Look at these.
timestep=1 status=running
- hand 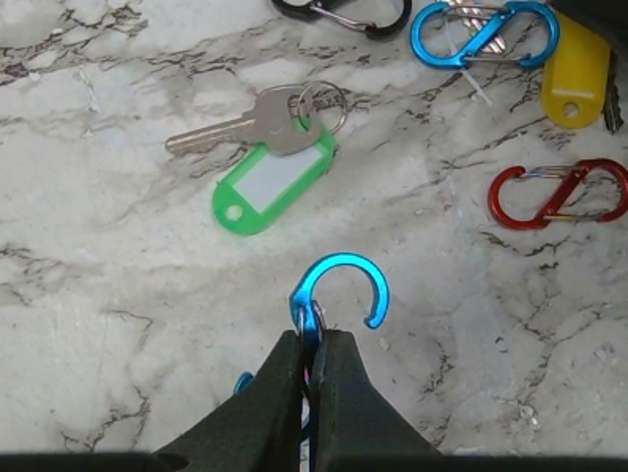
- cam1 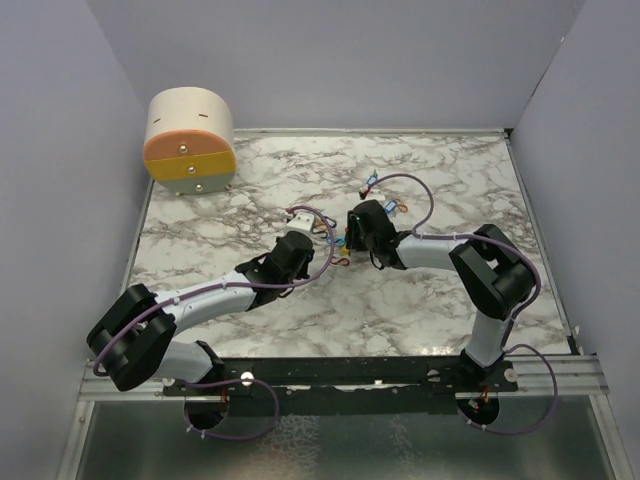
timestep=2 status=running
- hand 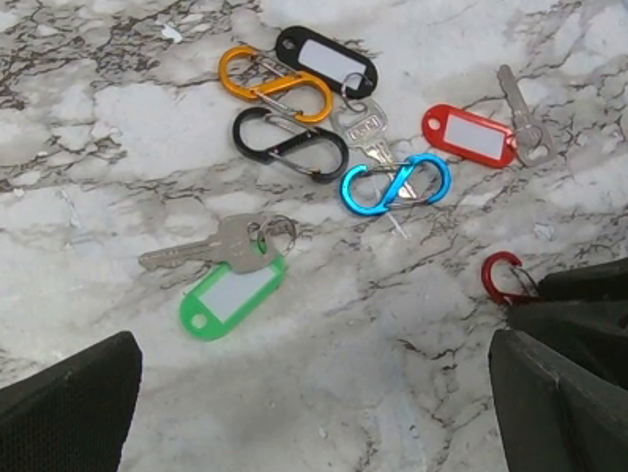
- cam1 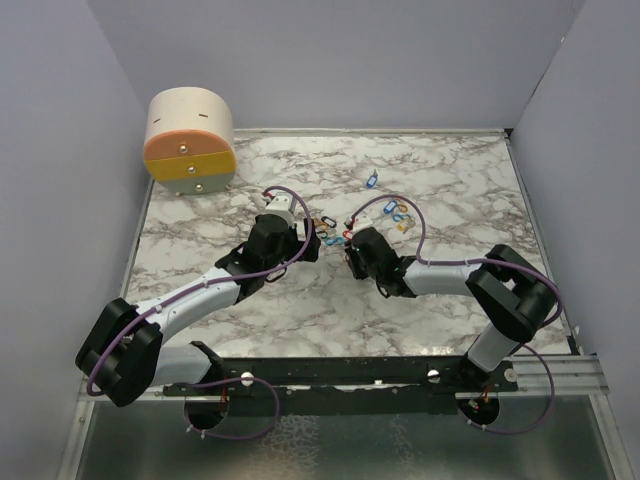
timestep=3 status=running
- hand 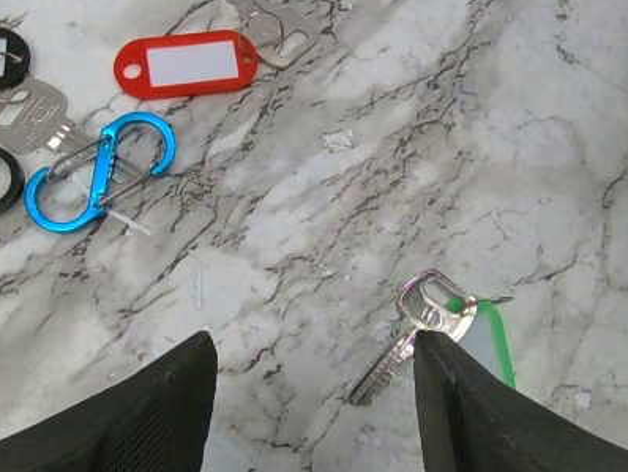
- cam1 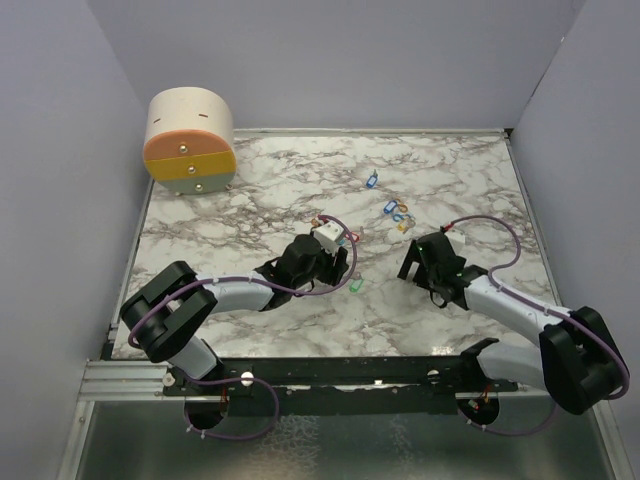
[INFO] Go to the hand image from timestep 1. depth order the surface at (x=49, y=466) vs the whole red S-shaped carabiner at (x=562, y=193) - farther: The whole red S-shaped carabiner at (x=562, y=193).
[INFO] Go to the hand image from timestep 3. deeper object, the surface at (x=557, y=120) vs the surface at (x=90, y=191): The surface at (x=557, y=120).
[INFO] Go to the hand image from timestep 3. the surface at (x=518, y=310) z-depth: 211 millimetres.
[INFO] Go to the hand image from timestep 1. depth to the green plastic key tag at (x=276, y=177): 212 millimetres.
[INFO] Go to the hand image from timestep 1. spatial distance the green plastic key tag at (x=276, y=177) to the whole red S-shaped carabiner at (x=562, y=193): 99 millimetres.
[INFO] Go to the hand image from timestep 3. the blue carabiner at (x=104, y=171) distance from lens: 201 millimetres.
